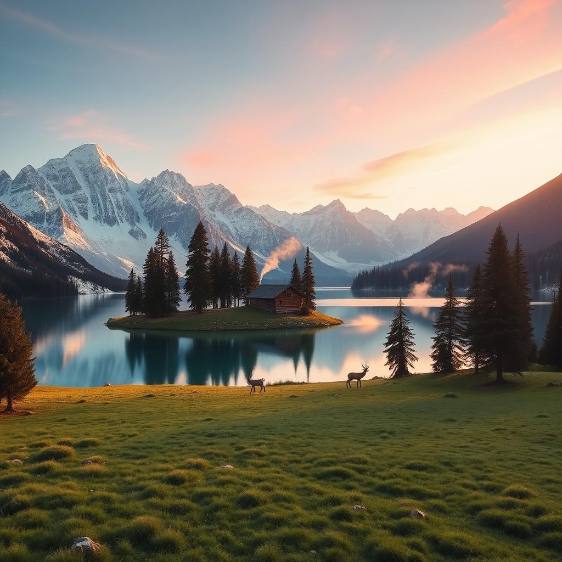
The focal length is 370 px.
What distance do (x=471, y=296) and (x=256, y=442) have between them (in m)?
32.9

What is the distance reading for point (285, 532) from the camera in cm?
844

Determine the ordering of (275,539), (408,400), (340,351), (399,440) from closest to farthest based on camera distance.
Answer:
(275,539)
(399,440)
(408,400)
(340,351)

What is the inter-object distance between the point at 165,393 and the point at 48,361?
37769 millimetres

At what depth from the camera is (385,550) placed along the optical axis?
7.82m

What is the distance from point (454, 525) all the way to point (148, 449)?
11357 millimetres

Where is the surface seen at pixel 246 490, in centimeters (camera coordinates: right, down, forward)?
(-99, 596, 1058)

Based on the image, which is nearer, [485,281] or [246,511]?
[246,511]

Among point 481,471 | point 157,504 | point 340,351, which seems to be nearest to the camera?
point 157,504

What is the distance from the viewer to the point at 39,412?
24.1 m

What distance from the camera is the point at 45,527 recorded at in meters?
8.42

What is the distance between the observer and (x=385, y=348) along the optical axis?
69.8 m

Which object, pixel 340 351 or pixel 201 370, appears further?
pixel 340 351

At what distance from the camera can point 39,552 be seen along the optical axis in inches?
294

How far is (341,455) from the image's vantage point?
47.0 ft

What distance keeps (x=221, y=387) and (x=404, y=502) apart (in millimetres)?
33703

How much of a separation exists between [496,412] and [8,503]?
85.9ft

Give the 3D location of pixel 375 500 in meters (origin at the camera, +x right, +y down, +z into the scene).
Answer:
(2.64, 6.14, 10.38)

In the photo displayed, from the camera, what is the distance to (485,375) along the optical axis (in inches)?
1527

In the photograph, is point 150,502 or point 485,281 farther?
point 485,281

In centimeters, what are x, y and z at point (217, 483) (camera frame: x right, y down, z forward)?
(-191, 613, 1122)

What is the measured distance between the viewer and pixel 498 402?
93.7ft

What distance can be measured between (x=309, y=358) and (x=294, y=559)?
57245mm
